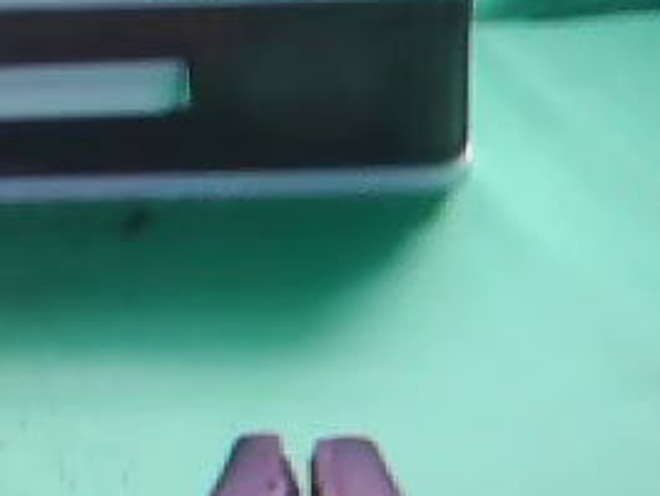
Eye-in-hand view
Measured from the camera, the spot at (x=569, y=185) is 51.4 cm away.
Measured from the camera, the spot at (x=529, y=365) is 41.1 cm away.
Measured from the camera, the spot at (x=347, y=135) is 51.2 cm away.
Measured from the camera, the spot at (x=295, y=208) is 51.9 cm away.
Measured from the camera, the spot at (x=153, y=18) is 49.0 cm away.
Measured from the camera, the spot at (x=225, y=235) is 50.6 cm away.
